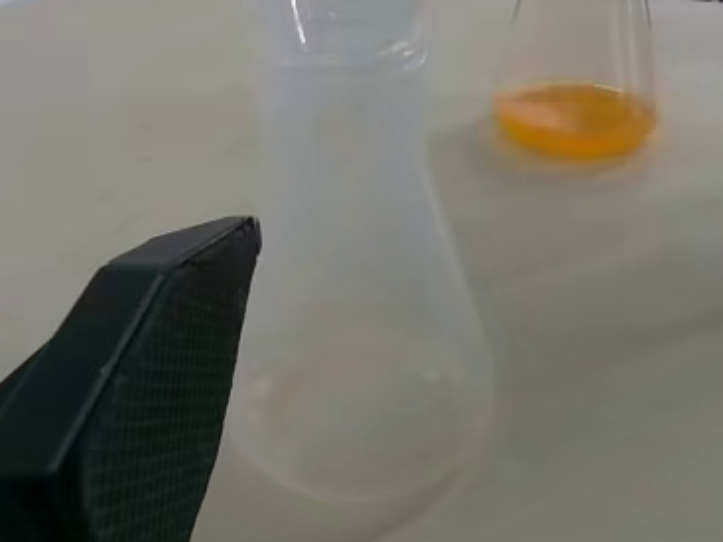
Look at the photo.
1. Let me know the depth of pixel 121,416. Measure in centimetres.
The camera sees pixel 121,416 at a depth of 6.7 centimetres.
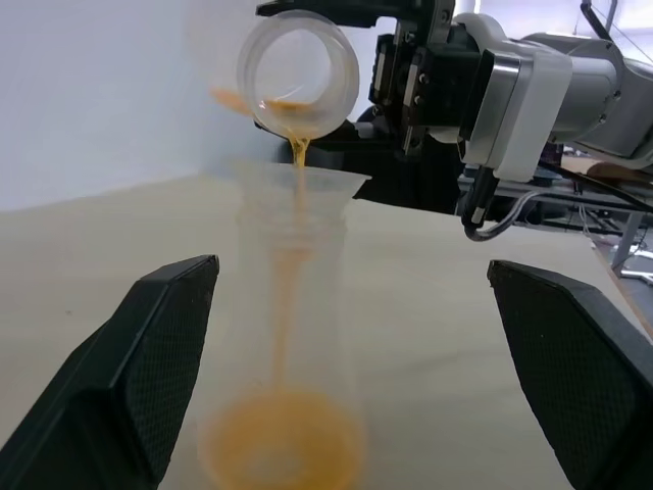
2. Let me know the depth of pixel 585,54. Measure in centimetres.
The camera sees pixel 585,54 at a depth of 20.1 centimetres.
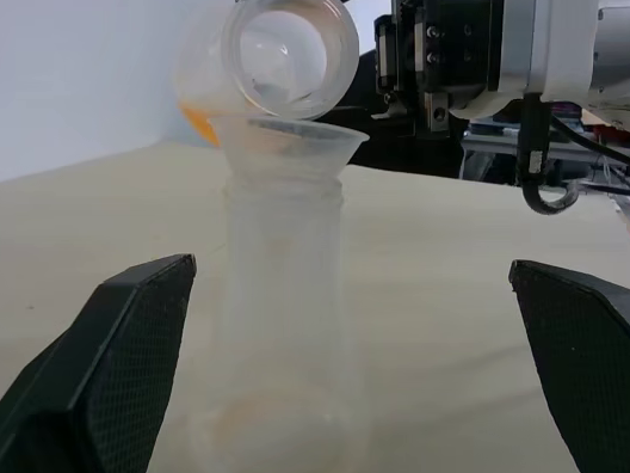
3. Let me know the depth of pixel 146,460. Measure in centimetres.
The camera sees pixel 146,460 at a depth of 7.4 centimetres.
